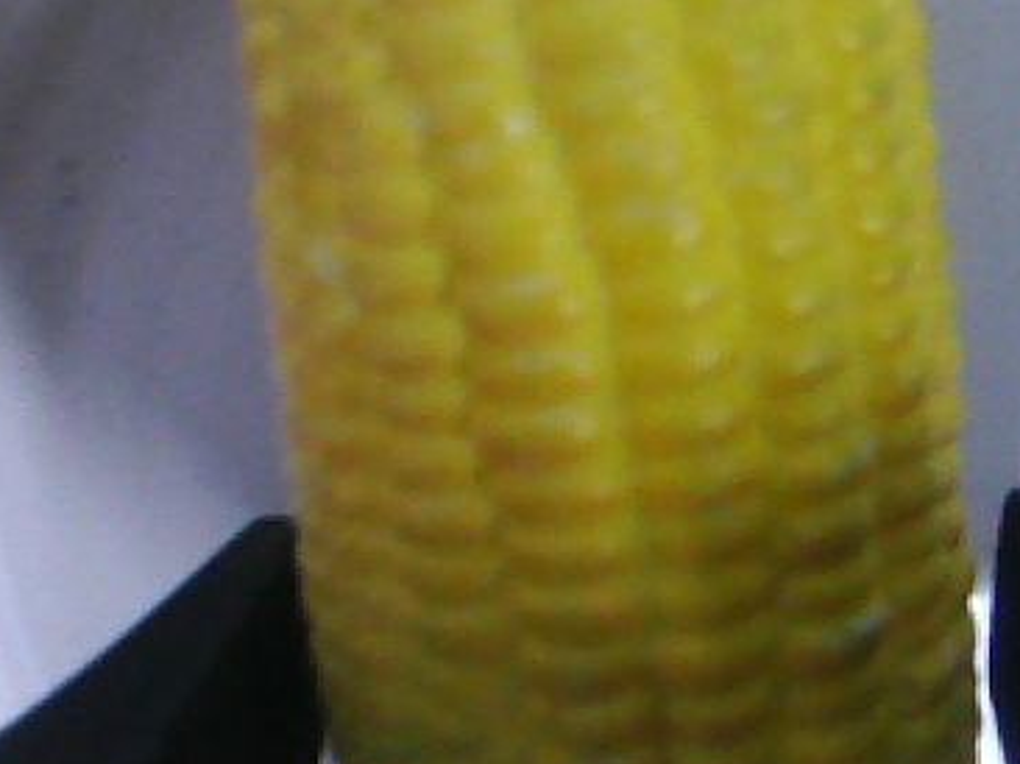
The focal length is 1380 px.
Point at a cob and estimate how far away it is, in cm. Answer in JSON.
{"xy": [608, 363], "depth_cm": 8.4}
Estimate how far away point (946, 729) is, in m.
0.094
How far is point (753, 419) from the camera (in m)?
0.084
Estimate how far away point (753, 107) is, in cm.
8.7
